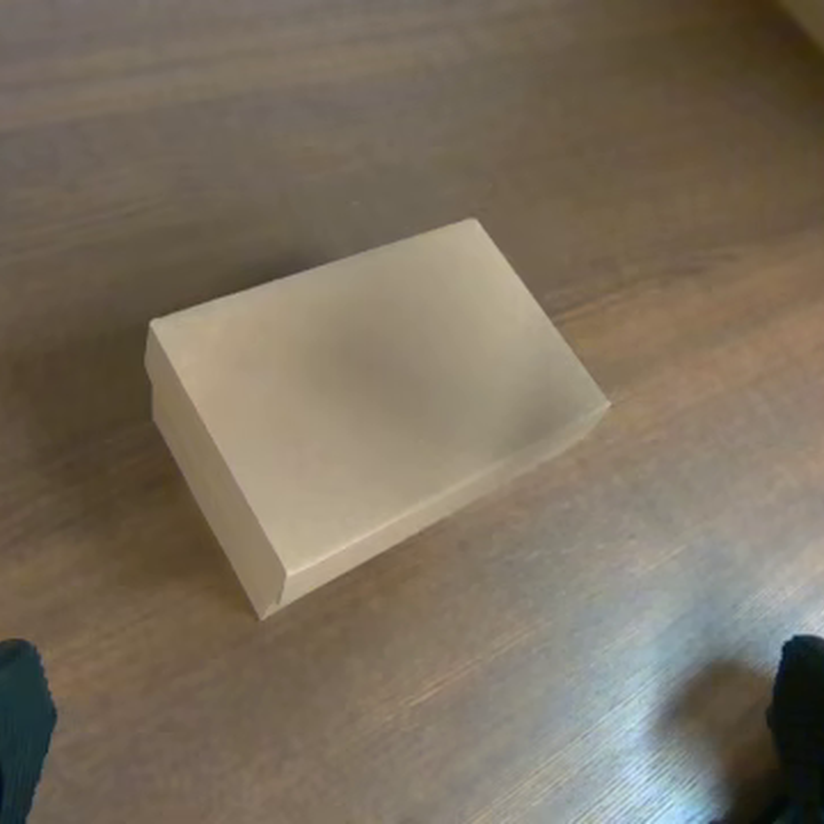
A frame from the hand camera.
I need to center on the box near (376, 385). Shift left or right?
left

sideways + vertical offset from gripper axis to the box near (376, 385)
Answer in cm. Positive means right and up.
(-2.1, -7.5)

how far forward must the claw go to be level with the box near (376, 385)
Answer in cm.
26.0

